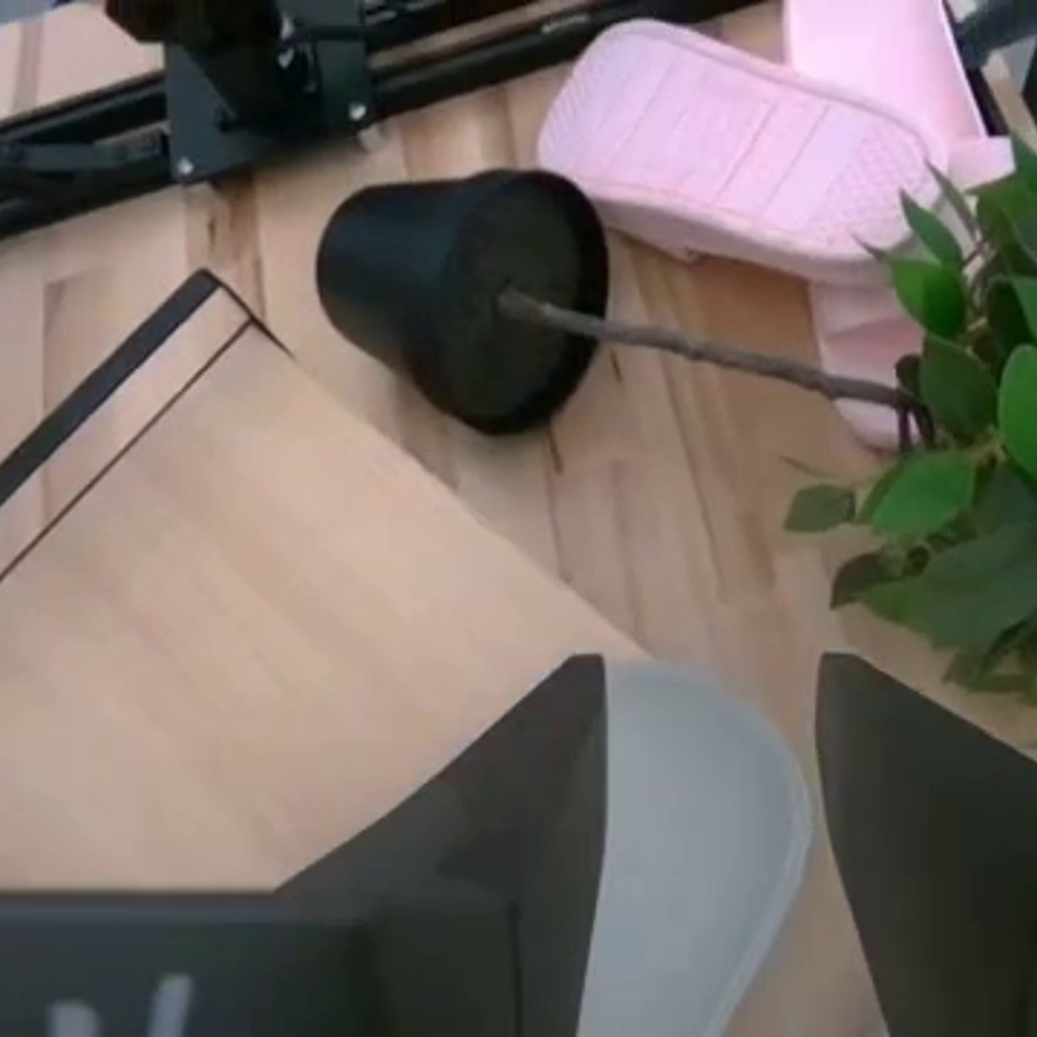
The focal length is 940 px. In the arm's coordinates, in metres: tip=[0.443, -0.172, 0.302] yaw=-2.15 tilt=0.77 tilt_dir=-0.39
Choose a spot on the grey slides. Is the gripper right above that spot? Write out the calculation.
Grey slides: pixel (701, 822)
Going straight down, the gripper lands at: (772, 804)
Gap right in the picture ≈ -0.018 m
Gap up in the picture ≈ -0.003 m
Picture right, in the arm's axes = (cos(yaw), sin(yaw)) = (cos(-2.15), sin(-2.15)) = (-0.547, -0.837)
Picture up, in the arm's axes = (-sin(yaw), cos(yaw)) = (0.837, -0.547)
Move = gap right · picture right + gap up · picture up = -0.018 · (-0.547, -0.837) + (-0.003) · (0.837, -0.547) = (0.007, 0.017) m
New position = tip + move = (0.443, -0.172) + (0.007, 0.017) = (0.450, -0.155) m
Distance to move = √(0.007² + 0.017²) = 0.018 m
Lined up (within 0.02 m)? 0.018 < 0.02, so yes
